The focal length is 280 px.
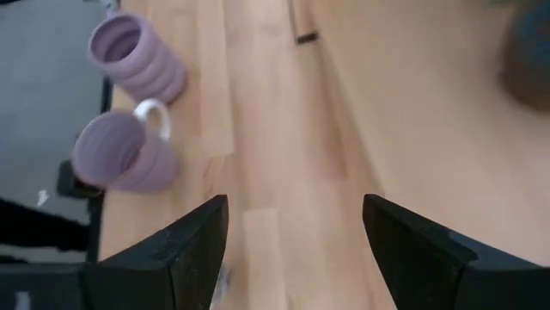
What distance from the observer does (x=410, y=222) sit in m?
0.079

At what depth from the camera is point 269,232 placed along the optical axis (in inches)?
13.10

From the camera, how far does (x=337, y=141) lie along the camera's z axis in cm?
35.3

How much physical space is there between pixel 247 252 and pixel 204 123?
0.187 metres

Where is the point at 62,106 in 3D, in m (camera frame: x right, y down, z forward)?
(-0.884, -0.215, 1.153)

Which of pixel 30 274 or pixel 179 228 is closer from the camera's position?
pixel 30 274

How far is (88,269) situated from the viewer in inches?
1.41

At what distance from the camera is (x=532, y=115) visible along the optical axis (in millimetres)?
184

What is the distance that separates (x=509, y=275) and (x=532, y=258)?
0.524ft

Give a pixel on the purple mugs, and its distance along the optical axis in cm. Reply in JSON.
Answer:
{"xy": [121, 150], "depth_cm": 34.8}

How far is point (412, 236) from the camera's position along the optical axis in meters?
0.075

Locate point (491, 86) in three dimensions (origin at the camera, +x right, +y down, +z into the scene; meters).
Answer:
(0.156, -0.050, 0.195)

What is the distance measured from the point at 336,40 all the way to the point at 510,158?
15.0cm

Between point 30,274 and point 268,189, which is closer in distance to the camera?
point 30,274

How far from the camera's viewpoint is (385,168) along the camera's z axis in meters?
0.191

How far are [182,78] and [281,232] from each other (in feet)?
0.859

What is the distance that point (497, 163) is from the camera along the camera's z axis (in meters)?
0.179
